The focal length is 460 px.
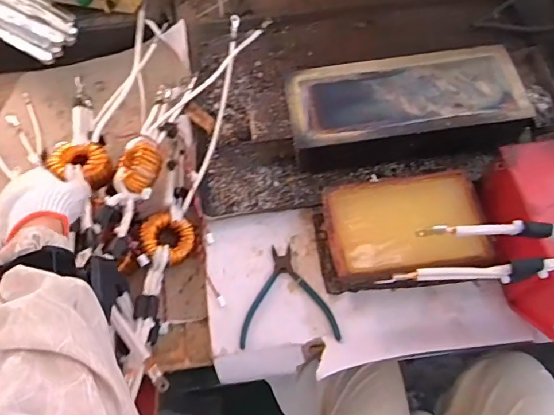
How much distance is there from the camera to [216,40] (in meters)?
0.859

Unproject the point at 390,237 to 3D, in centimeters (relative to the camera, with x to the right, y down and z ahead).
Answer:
(15.0, 3.9, 59.5)

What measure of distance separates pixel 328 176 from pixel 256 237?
146 millimetres

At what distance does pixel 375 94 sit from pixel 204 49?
34.7cm

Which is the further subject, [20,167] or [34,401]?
[20,167]

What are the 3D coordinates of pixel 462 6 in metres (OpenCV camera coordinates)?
(0.358, -0.388, 0.862)

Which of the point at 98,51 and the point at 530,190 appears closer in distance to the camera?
the point at 530,190

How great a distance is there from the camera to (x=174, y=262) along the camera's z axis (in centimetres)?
64.4

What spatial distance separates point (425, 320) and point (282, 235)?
0.735ft

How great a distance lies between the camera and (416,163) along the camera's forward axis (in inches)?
27.35

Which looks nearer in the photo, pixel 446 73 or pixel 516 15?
pixel 446 73

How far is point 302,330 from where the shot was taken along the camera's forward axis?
23.42 inches

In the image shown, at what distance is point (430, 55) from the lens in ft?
2.288

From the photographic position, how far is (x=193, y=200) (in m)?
0.662

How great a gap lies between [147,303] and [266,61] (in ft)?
1.543

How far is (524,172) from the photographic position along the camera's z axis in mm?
547

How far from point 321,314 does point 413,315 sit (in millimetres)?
120

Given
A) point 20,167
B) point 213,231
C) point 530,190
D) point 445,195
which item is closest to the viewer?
point 530,190

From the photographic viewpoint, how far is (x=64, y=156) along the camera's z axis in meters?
0.640

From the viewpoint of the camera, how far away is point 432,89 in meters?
0.655

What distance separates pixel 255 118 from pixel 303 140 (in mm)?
94

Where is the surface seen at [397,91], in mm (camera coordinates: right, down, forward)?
(177, -169, 660)

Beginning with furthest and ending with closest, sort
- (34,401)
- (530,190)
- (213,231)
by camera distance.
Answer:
(213,231) > (530,190) > (34,401)
